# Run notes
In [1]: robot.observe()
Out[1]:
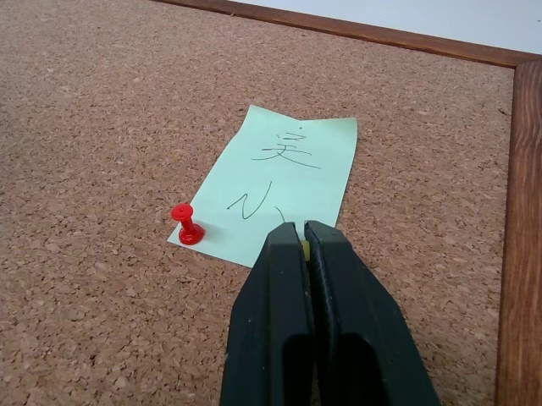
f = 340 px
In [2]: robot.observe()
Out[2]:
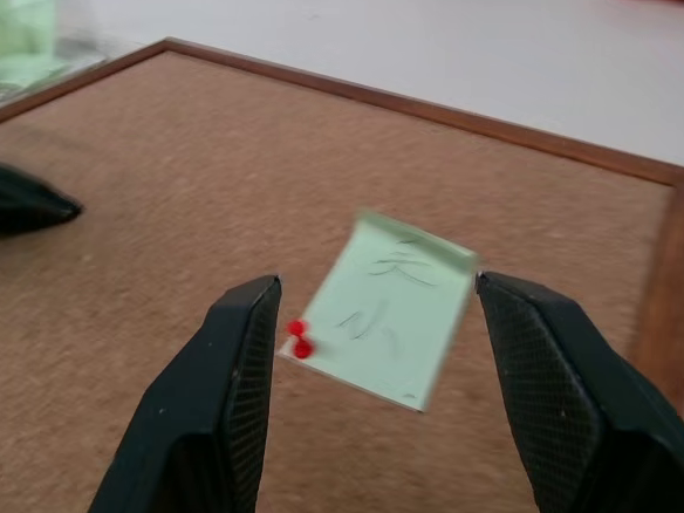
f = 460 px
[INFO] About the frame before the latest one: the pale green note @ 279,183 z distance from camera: 126 millimetres
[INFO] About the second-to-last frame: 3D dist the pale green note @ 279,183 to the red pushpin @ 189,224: 39 millimetres
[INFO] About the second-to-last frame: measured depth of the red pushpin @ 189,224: 106 millimetres
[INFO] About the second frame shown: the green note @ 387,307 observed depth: 172 millimetres
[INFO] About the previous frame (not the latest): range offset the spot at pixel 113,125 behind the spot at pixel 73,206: 31 millimetres
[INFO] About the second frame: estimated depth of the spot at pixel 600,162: 235 millimetres
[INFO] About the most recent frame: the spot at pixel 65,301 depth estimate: 178 millimetres
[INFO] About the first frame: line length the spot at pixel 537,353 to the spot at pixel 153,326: 103 millimetres
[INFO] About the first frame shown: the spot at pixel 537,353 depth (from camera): 87 millimetres
